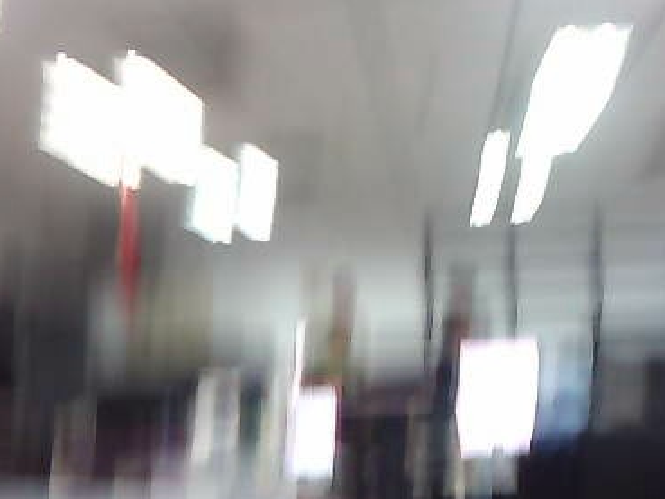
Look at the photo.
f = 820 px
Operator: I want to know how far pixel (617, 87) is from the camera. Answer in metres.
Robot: 3.67 meters.
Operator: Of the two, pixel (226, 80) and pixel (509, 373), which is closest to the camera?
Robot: Pixel (226, 80).
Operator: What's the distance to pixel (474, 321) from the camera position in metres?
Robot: 5.42 meters.
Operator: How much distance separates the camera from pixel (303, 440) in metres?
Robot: 4.86 meters.
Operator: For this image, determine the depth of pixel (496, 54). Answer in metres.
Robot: 3.44 meters.
